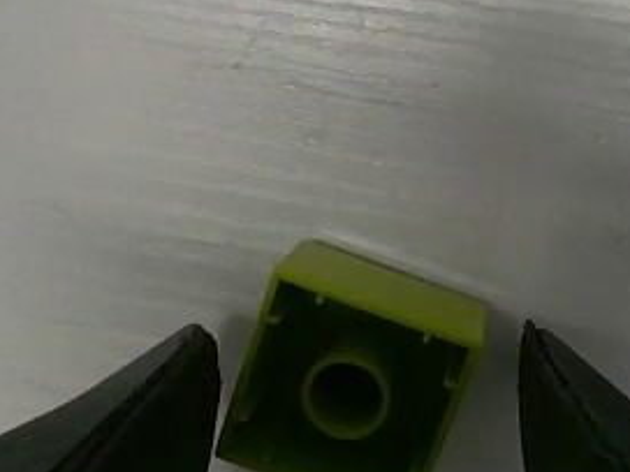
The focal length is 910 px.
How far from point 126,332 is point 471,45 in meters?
0.077

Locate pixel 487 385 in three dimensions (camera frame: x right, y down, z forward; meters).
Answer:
(0.029, 0.025, 0.152)

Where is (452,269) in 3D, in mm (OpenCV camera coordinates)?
(23, 6, 149)

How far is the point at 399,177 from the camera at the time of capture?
0.148 m

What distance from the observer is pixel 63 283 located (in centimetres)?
16.3

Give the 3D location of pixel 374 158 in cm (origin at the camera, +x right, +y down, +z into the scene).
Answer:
(1.0, -1.3, 14.8)

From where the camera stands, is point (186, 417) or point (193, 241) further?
point (193, 241)

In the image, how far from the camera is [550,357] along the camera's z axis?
0.129 meters

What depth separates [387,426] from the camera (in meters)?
0.143

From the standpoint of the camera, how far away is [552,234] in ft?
0.475

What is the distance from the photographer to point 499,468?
15.5 cm

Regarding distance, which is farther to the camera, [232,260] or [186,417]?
[232,260]

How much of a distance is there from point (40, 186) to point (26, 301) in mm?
21

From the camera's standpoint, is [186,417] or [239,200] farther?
[239,200]

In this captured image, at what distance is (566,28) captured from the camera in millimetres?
138

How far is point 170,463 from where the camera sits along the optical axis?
12.3 cm

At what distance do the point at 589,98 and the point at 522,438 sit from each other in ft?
0.187

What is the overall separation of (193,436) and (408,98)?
0.203 ft

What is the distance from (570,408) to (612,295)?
1.70 inches

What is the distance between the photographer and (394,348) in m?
0.140
